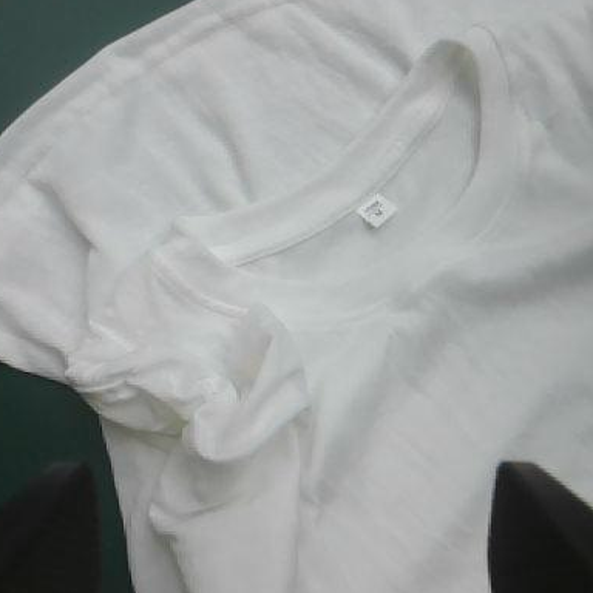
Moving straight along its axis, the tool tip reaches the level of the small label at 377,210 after 26.0 cm.
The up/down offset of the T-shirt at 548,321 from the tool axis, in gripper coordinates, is 6.0 cm down.
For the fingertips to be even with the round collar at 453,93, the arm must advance 29.5 cm.
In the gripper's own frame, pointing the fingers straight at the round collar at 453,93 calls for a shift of 8.1 cm to the right and 4.0 cm up.
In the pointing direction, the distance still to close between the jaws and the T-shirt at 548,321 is 23.9 cm.
